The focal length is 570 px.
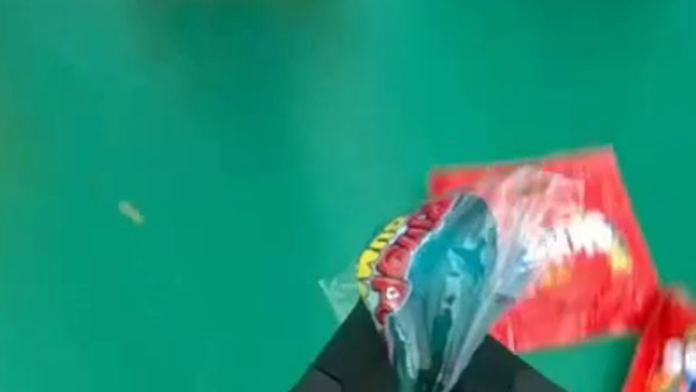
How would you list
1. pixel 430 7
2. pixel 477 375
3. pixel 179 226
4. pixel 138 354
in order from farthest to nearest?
pixel 430 7, pixel 179 226, pixel 138 354, pixel 477 375

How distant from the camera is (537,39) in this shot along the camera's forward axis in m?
0.28

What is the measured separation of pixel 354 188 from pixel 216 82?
0.08 metres

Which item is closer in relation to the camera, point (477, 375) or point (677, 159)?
point (477, 375)

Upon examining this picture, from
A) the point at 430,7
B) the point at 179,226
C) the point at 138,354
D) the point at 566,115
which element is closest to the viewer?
the point at 138,354

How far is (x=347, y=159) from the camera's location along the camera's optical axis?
24.8cm

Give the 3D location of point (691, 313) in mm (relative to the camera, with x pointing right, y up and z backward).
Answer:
(126, -43, -208)

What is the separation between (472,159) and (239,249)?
0.348 ft

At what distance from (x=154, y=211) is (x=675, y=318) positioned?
0.20 m

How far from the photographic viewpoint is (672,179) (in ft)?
0.81

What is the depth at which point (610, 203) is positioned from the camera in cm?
23.8

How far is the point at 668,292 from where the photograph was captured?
21.9 centimetres

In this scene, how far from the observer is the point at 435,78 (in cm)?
26.7

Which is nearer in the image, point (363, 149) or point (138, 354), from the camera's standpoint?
point (138, 354)

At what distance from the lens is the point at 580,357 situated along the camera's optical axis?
0.697 feet

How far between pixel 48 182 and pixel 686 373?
0.838 feet

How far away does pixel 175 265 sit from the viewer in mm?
226

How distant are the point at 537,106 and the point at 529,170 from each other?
34 mm

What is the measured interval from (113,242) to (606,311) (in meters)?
0.20

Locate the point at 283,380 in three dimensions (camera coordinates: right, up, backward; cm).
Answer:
(-2.4, -6.8, -20.7)

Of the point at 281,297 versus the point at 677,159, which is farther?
the point at 677,159

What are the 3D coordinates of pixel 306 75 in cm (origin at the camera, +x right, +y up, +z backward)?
(-1.9, 5.5, -26.7)

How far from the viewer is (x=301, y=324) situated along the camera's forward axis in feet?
0.71
